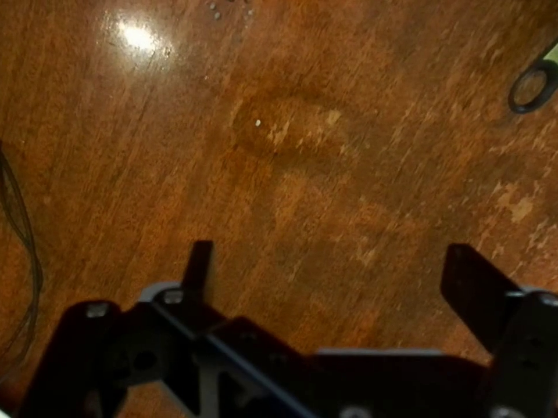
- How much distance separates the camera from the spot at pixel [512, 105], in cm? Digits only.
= 30.5
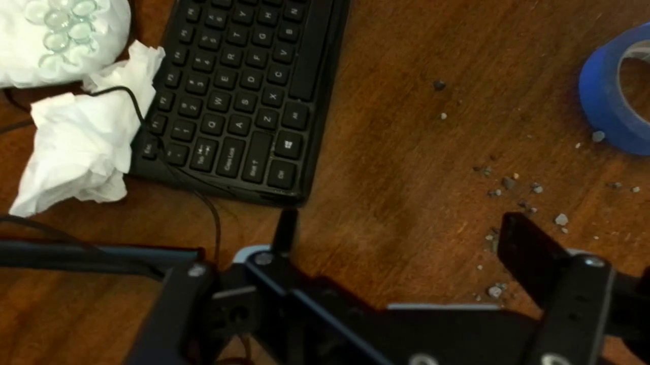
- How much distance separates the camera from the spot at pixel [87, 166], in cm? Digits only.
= 24.5
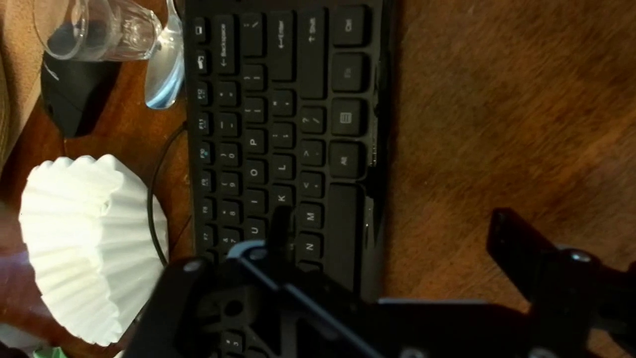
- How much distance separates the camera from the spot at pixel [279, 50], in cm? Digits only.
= 19.8
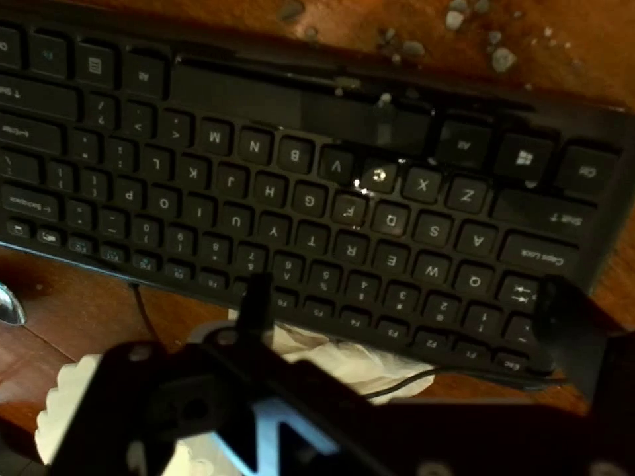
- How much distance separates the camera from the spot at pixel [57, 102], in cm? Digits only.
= 22.8
